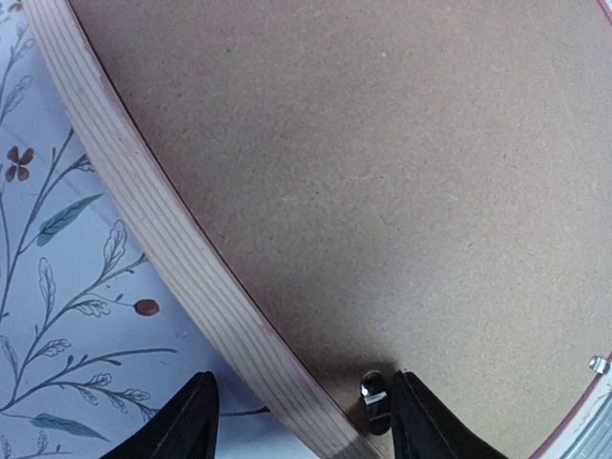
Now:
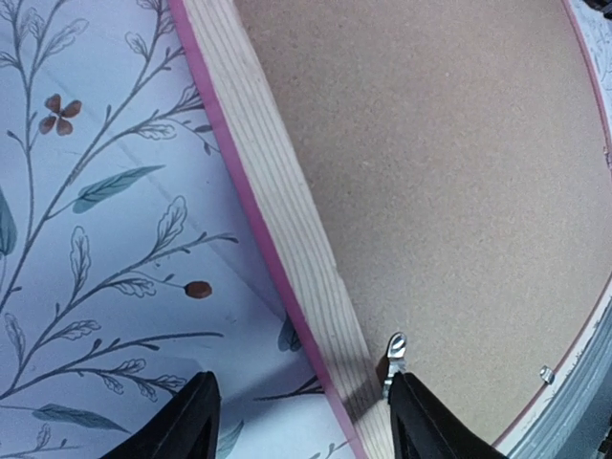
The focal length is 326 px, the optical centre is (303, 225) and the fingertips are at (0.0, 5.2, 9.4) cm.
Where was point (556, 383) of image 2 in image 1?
[610, 375]
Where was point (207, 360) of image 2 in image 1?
[166, 376]
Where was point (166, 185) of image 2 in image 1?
[106, 212]
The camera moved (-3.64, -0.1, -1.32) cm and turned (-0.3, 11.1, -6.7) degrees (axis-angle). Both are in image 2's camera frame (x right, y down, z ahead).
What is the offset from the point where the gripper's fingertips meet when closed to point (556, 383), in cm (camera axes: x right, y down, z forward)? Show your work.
In image 1: (610, 375)
Lens distortion: too large to triangulate
Depth ≈ 18.4 cm
Right of the camera ≈ 20.2 cm
Down from the camera ≈ 12.7 cm
Offset = (right, down, depth) − fingertips = (20.2, 12.7, 18.4) − (0.0, 5.2, 9.4) = (20.2, 7.5, 9.0) cm
Between the fingers? no
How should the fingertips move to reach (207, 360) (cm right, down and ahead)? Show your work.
In image 1: (166, 376)
Lens distortion: too large to triangulate
Depth ≈ 9.5 cm
Right of the camera ≈ -3.0 cm
Down from the camera ≈ 4.3 cm
Offset = (right, down, depth) − fingertips = (-3.0, 4.3, 9.5) − (0.0, 5.2, 9.4) = (-3.0, -0.9, 0.1) cm
Between the fingers? maybe
